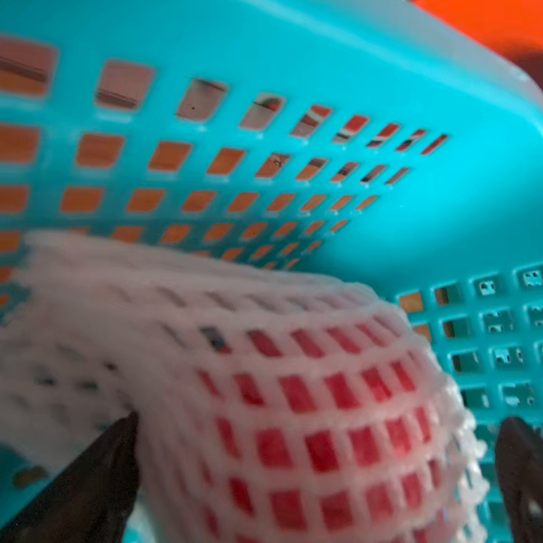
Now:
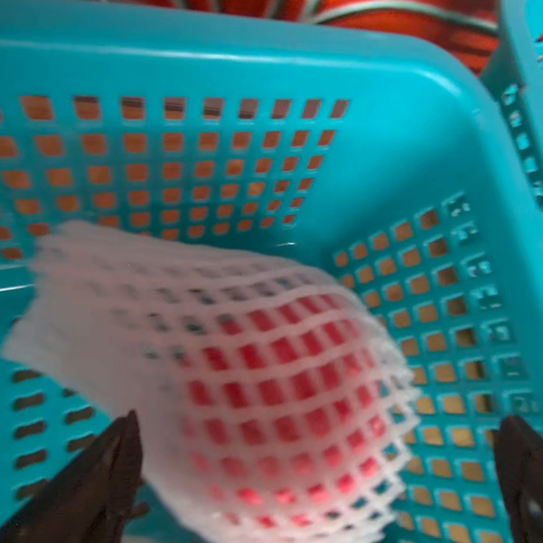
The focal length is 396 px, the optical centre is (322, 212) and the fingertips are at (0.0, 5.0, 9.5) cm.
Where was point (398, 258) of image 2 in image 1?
[436, 327]
